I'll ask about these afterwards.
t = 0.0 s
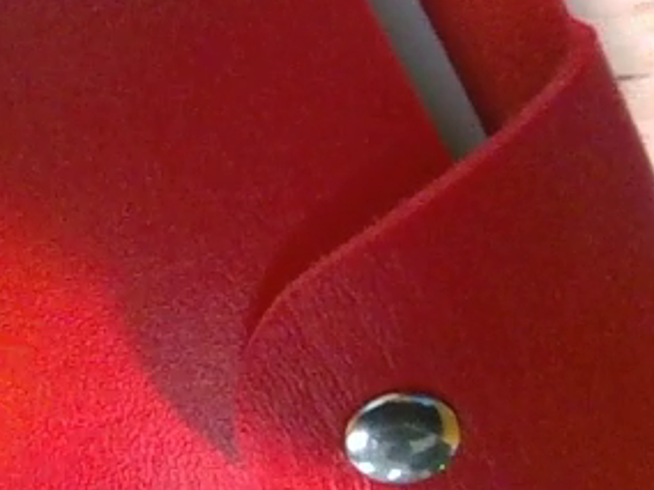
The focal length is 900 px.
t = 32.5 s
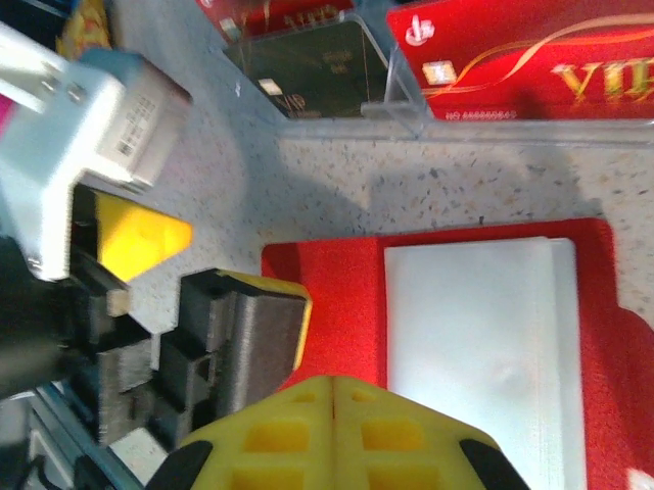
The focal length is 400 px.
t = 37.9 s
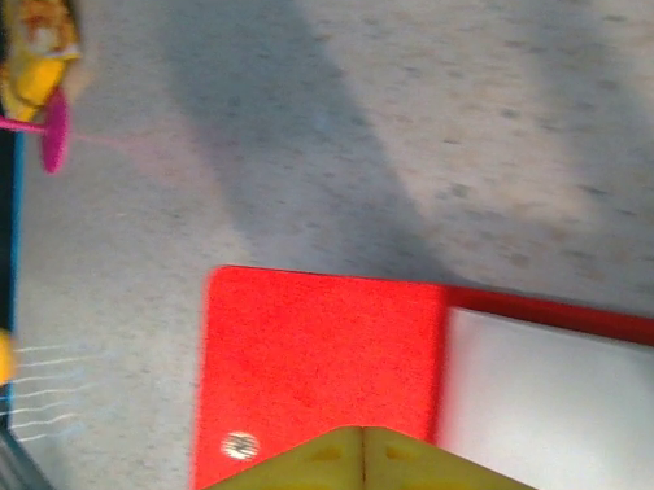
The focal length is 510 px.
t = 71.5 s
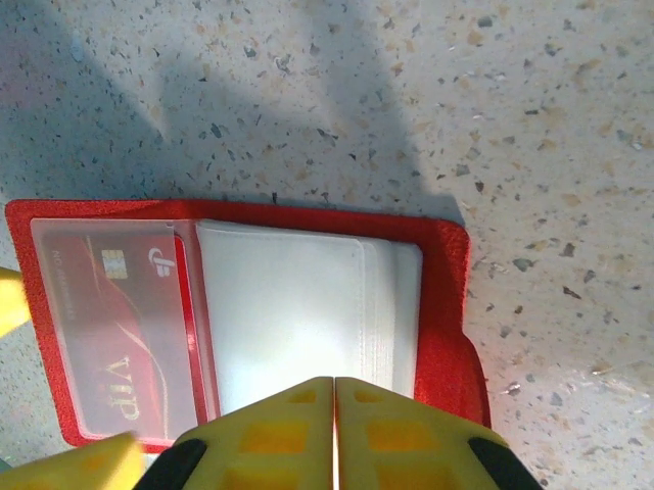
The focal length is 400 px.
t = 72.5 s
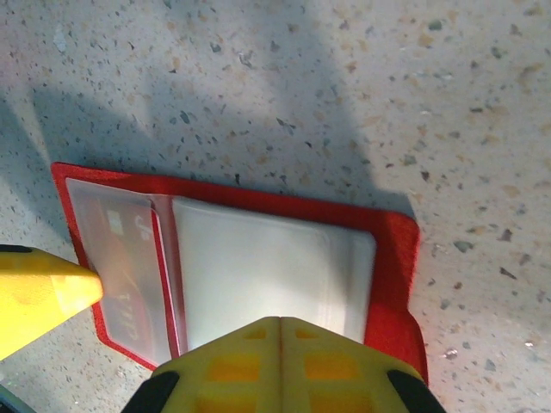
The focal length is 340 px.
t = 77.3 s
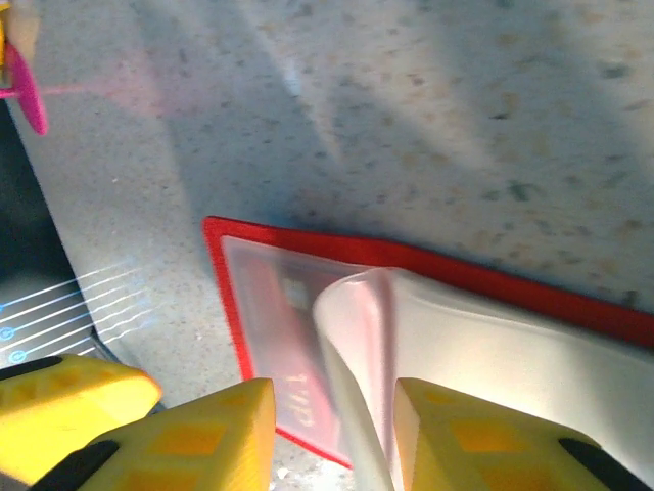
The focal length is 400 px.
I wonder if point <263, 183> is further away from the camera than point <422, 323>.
yes

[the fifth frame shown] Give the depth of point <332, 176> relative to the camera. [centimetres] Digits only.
10

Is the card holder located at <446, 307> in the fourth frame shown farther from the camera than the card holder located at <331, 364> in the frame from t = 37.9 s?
no

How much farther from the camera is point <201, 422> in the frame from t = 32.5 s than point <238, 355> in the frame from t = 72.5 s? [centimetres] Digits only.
8

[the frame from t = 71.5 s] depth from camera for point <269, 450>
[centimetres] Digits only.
7

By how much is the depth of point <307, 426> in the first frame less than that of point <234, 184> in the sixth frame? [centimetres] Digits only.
8

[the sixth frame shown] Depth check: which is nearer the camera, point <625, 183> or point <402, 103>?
point <625, 183>

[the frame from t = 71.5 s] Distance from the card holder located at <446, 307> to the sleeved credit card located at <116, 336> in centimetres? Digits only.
12

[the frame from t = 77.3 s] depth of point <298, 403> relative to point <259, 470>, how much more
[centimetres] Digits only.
9

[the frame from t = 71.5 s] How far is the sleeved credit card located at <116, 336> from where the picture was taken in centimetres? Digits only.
15

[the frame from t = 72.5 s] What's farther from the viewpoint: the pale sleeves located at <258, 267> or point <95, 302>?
point <95, 302>

